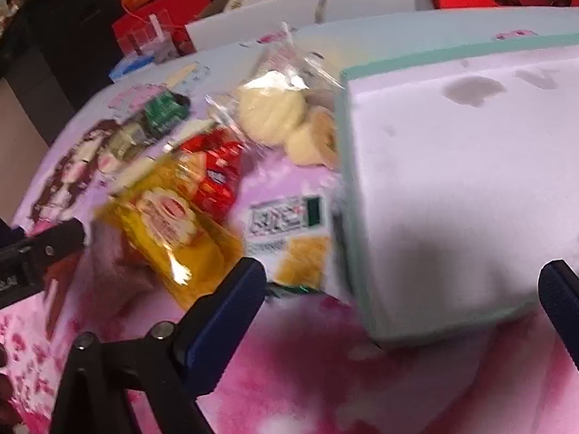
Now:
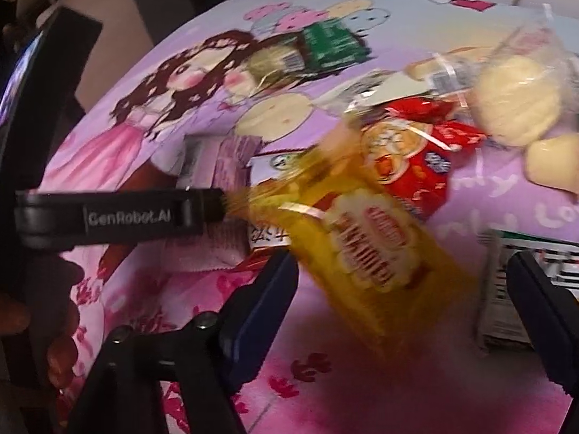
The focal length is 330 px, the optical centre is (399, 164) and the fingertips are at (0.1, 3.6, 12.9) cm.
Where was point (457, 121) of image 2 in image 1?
[228, 141]
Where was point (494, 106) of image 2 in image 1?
[247, 119]
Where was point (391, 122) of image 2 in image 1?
[182, 158]
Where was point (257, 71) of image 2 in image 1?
[116, 150]
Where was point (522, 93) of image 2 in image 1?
[263, 102]
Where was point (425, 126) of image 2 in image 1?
[202, 153]
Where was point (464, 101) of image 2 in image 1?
[234, 124]
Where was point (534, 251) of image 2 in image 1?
[269, 212]
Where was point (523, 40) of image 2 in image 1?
[274, 58]
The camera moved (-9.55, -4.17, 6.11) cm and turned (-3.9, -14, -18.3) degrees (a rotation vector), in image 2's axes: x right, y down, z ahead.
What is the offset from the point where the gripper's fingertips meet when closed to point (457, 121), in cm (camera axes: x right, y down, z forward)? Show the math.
In image 1: (228, 141)
Lens distortion: too large to triangulate
Depth ≈ 19.8 cm
Right of the camera = (x - centre x) * depth / focal length = (457 - 399) * 19.8 / 330 = 3.5 cm
Down from the camera = (y - centre y) * depth / focal length = (121 - 164) * 19.8 / 330 = -2.6 cm
From the fingertips = (right, down, depth) - fingertips = (3.5, -2.6, 19.8) - (0.1, 3.6, 12.9) = (3.4, -6.2, 6.9) cm
Between the fingers? no
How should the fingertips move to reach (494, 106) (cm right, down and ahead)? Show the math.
In image 1: (247, 119)
Lens distortion: too large to triangulate
Depth ≈ 19.0 cm
Right of the camera ≈ 5.7 cm
Down from the camera ≈ -3.5 cm
From the fingertips = (right, down, depth) - fingertips = (5.7, -3.5, 19.0) - (0.1, 3.6, 12.9) = (5.6, -7.1, 6.1) cm
Between the fingers? no
